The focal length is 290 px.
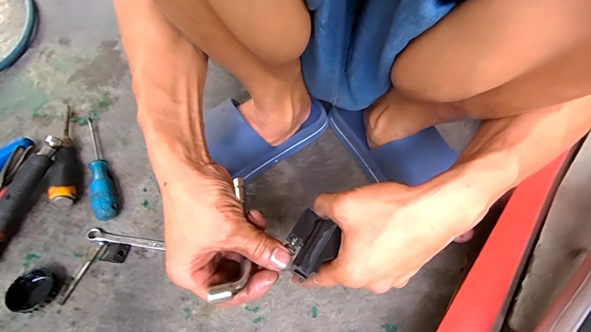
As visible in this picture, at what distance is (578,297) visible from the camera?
0.25 metres

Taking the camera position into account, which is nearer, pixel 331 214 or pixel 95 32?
pixel 331 214

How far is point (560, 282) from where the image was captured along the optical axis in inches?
11.63

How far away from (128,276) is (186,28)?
1.000ft

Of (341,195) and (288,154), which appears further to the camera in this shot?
(288,154)

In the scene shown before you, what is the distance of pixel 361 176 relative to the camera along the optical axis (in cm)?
45.4

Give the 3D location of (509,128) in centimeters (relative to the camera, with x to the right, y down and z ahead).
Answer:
(17.4, -3.1, 23.1)

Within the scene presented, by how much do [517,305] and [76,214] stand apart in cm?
54.0

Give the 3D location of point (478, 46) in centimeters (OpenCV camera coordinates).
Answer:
(9.7, -6.3, 15.2)

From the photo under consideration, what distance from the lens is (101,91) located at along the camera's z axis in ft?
1.78

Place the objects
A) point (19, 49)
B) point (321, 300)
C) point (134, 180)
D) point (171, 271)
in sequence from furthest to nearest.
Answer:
point (19, 49) > point (134, 180) > point (321, 300) > point (171, 271)

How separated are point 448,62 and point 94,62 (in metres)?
0.66

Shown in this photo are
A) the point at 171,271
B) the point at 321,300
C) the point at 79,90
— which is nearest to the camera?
the point at 171,271

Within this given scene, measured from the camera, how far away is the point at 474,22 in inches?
5.80

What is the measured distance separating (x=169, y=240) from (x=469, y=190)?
0.754ft

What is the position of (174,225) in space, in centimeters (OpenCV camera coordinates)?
(-9.3, 4.6, 23.3)

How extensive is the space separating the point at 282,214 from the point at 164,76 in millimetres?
233

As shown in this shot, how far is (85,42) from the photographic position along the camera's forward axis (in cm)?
63.3

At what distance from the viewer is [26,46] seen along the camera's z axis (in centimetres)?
60.6

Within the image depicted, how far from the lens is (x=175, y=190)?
0.763ft

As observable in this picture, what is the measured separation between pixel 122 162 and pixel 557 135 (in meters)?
0.53

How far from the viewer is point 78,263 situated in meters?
0.38

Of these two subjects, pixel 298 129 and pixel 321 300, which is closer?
pixel 321 300
